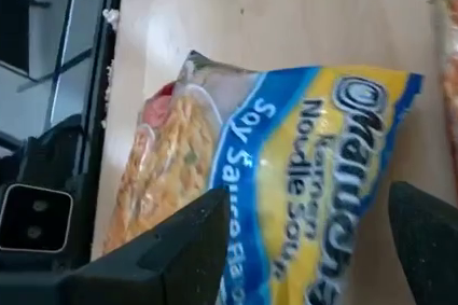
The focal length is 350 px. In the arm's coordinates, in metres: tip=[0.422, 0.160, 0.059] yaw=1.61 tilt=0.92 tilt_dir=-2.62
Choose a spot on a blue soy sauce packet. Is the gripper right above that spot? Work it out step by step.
Blue soy sauce packet: pixel (288, 180)
Going straight down, the gripper lands at: (314, 202)
Error right in the picture ≈ -0.009 m
Error up in the picture ≈ 0.008 m
Picture right, in the arm's axes = (cos(yaw), sin(yaw)) = (cos(1.61), sin(1.61)) = (-0.039, 0.999)
Picture up, in the arm's axes = (-sin(yaw), cos(yaw)) = (-0.999, -0.039)
Move = error right · picture right + error up · picture up = -0.009 · (-0.039, 0.999) + 0.008 · (-0.999, -0.039) = (-0.008, -0.009) m
New position = tip + move = (0.422, 0.160) + (-0.008, -0.009) = (0.414, 0.151) m
Distance to move = √((-0.008)² + (-0.009)²) = 0.012 m
Lined up (within 0.02 m)? 0.012 < 0.02, so yes
